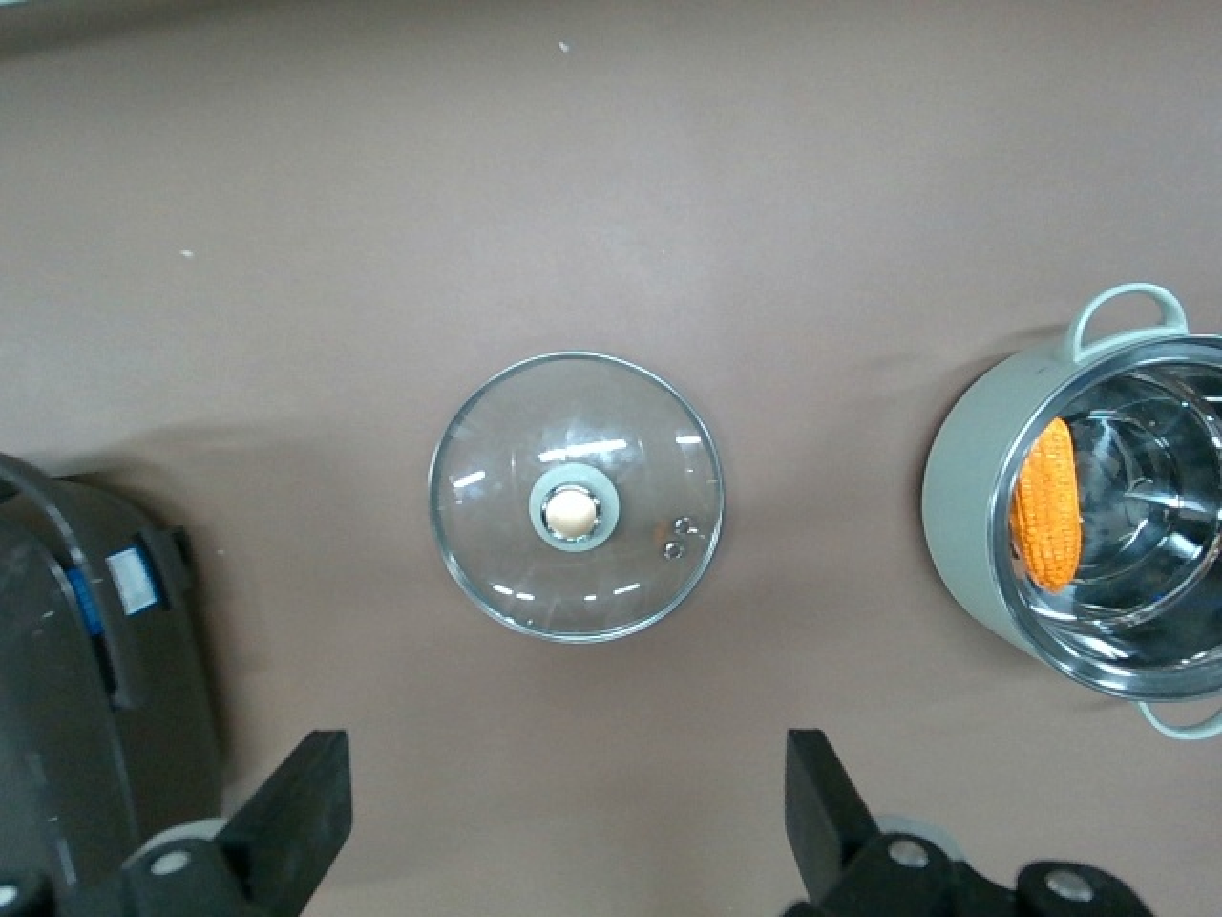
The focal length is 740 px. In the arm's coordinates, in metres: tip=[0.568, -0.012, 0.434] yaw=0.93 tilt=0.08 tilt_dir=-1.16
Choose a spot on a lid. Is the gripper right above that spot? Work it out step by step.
Lid: at (575, 478)
Where the gripper would land: (626, 457)
Error right in the image ≈ -0.039 m
Error up in the image ≈ -0.011 m
Image right, in the arm's axes = (cos(yaw), sin(yaw)) = (cos(0.93), sin(0.93)) = (0.598, 0.802)
Image up, in the arm's axes = (-sin(yaw), cos(yaw)) = (-0.802, 0.598)
Move = error right * image right + error up * image up = -0.039 * (0.598, 0.802) + (-0.011) * (-0.802, 0.598) = (-0.014, -0.038) m
New position = tip + move = (0.568, -0.012) + (-0.014, -0.038) = (0.554, -0.050) m
Distance to move = sqrt((-0.014)^2 + (-0.038)^2) = 0.040 m
Lined up (within 0.02 m)? 0.040 >= 0.02, so no
